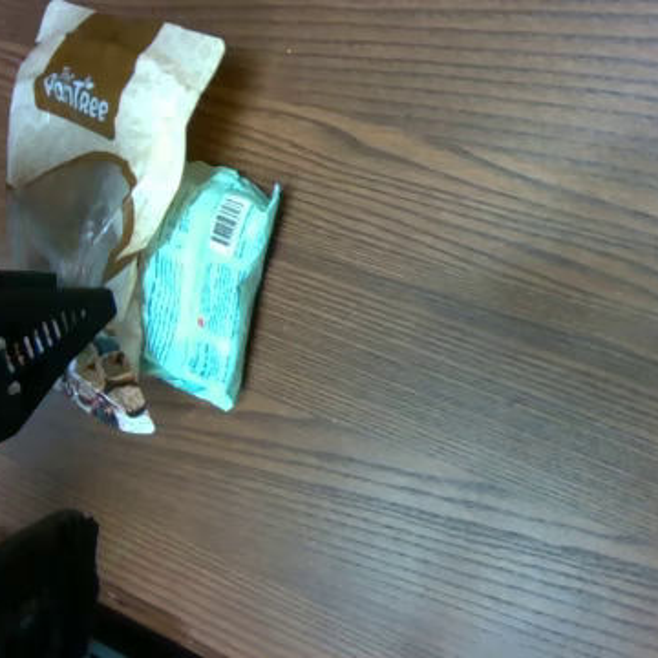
Q: The tan PanTree snack bag at <116, 72> is where the barcode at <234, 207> has to end up. Which way does it move, left or right?
(A) right
(B) left
A: (B) left
Q: With respect to the image's vertical axis, is the tan PanTree snack bag at <116, 72> displaced down or up from the green wipes packet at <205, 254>?
(A) up
(B) down
A: (A) up
Q: Compared to the tan PanTree snack bag at <116, 72>, which way vertically is the barcode in the image, down or up?
(A) up
(B) down
A: (B) down
Q: As seen in the picture, which way should the gripper move horizontally to make room between itself and the green wipes packet?
(A) left
(B) right
A: (B) right
